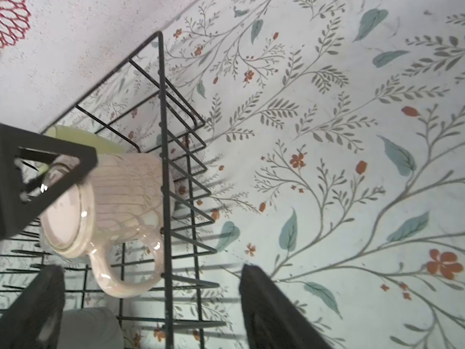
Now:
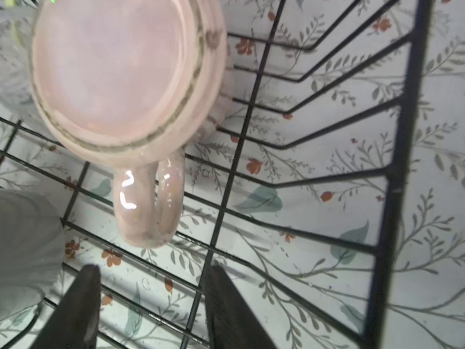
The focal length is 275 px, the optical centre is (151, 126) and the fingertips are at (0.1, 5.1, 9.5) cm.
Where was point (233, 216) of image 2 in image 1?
[215, 257]
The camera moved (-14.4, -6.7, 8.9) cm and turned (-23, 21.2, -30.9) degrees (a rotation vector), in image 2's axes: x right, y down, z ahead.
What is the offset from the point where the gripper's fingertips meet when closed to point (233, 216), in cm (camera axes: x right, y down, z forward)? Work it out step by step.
Match in image 1: (215, 257)
Lens distortion: small
Without the rotation = (215, 257) rotated by (23, -21.2, 30.9) degrees = (72, 129)
Shift in x = 72 - 233 = -161 px
Pixels from centre = 72 - 151 = -79 px
Depth = (focal length * move right - pixels from centre * move ahead) / shift = (275 * (-14.4) - (-79) * 8.9) / (-161) = (-3960 - (-703.1)) / (-161) = -3256.9 / (-161) = 20.2 cm
Right of the camera ≈ 6.0 cm
Down from the camera ≈ 6.2 cm
Offset = (right, down, depth) - fingertips = (6.0, 6.2, 20.2) - (0.1, 5.1, 9.5) = (5.9, 1.1, 10.7) cm
Between the fingers? no
